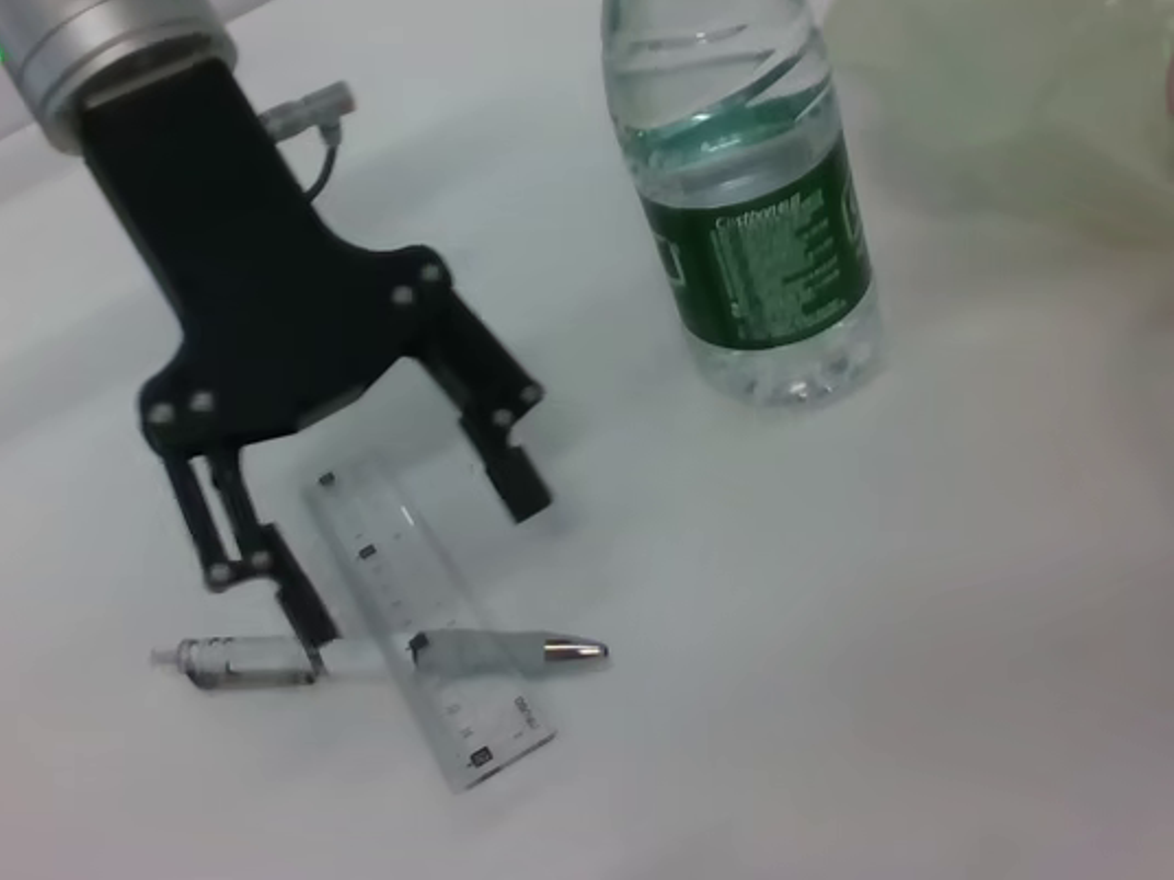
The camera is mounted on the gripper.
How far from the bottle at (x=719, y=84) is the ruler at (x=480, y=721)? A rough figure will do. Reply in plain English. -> The ruler at (x=480, y=721) and the bottle at (x=719, y=84) are 7 inches apart.
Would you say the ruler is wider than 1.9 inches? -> No.
